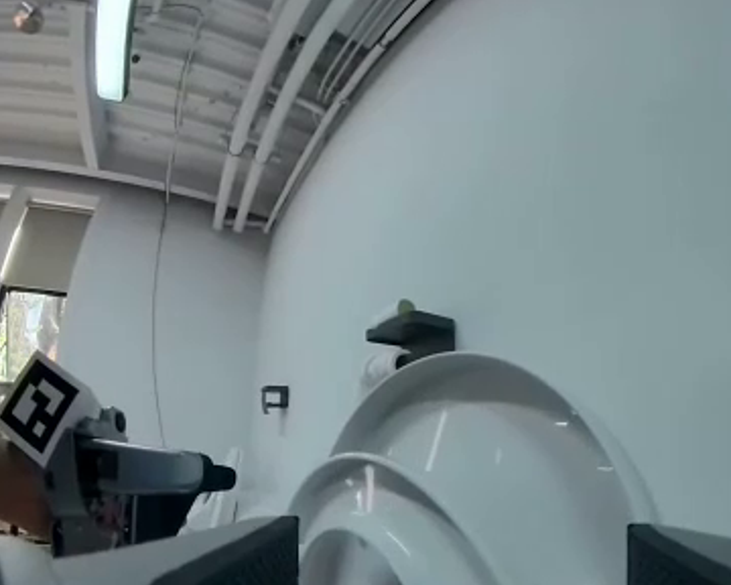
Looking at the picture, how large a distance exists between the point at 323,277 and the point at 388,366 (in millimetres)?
809

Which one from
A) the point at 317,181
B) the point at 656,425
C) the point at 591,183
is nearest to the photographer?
the point at 656,425

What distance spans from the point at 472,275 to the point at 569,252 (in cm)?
18.8

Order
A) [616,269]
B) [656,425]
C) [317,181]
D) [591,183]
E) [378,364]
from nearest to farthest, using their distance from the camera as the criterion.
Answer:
[656,425] < [616,269] < [591,183] < [378,364] < [317,181]

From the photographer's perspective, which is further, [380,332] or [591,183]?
[380,332]

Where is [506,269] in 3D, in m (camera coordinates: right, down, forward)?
(0.218, -0.045, 0.458)

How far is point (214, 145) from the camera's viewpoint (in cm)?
230.0

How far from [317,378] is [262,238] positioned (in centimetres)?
210.7

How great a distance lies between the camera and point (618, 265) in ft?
0.965

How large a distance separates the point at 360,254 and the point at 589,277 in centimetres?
73.7

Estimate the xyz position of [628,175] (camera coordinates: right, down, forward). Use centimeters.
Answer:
(32.3, -17.8, 30.9)

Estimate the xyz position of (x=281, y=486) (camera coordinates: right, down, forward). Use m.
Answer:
(-0.464, 0.906, 1.343)

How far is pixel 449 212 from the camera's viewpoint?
2.095 ft

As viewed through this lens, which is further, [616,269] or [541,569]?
[616,269]

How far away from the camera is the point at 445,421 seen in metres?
0.239

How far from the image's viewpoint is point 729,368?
0.152 metres

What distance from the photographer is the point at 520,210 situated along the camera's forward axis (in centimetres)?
46.5

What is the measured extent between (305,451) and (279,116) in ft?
5.610

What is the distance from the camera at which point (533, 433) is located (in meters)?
0.164

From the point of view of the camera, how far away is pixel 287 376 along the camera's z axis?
4.852 feet

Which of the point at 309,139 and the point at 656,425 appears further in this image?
the point at 309,139

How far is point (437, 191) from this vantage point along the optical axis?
701 mm

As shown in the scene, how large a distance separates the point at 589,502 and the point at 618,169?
0.422 m
